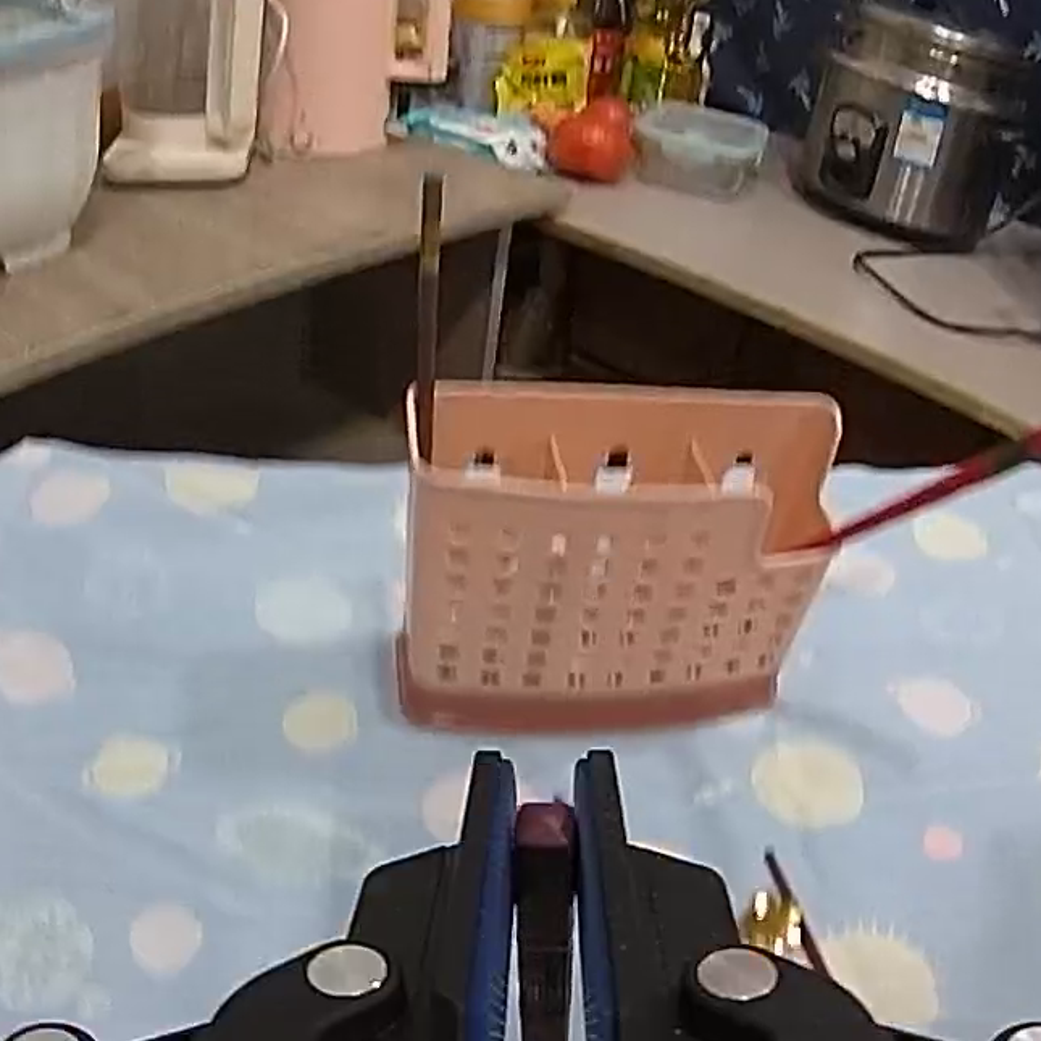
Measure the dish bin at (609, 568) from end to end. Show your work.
True size ≈ 18.0 cm
Endpoints: (407, 553), (825, 570)
Size in pixels = √((825 - 407)² + (570 - 553)²) = 418 px
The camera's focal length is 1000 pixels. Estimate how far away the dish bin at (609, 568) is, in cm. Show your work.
Distance from the camera = focal length × true size / size in pixels = 1000 × 18.0 / 418 = 43.1 cm
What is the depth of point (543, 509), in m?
0.369
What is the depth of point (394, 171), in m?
0.929
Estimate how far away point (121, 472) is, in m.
0.532
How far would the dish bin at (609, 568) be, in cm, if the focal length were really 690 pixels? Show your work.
Distance from the camera = focal length × true size / size in pixels = 690 × 18.0 / 418 = 29.7 cm
